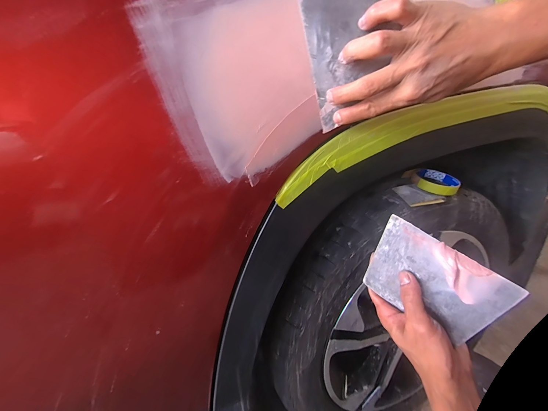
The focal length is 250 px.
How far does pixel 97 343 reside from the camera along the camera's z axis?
0.573 metres

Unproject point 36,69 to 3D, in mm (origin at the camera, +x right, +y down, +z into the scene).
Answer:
(-198, -113, 206)

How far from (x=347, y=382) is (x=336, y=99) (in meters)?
0.633

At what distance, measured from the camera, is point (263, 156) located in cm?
29.0

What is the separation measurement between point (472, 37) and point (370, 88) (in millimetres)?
92

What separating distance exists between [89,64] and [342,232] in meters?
0.411

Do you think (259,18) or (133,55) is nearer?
(133,55)

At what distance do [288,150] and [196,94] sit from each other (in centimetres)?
11.7

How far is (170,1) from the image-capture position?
233 mm

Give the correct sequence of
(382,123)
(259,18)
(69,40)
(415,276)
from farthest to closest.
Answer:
(382,123)
(415,276)
(259,18)
(69,40)

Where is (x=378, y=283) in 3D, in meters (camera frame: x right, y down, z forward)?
(0.135, 0.101, 0.320)

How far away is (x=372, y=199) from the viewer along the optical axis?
0.481 m

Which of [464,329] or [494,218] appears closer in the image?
[464,329]

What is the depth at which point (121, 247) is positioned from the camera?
87.5cm

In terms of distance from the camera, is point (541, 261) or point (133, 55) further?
point (541, 261)

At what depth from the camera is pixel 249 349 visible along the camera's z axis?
40.3 centimetres

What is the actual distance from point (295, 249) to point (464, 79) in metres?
0.333

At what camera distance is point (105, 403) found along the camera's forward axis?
34.5 centimetres

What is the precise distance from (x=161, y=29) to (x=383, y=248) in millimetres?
344

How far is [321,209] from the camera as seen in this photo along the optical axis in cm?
49.8

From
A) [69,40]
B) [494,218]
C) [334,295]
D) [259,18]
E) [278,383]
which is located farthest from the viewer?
[494,218]

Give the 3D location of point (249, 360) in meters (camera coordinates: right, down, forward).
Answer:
(-0.039, 0.255, 0.406)

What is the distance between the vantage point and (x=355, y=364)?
610mm
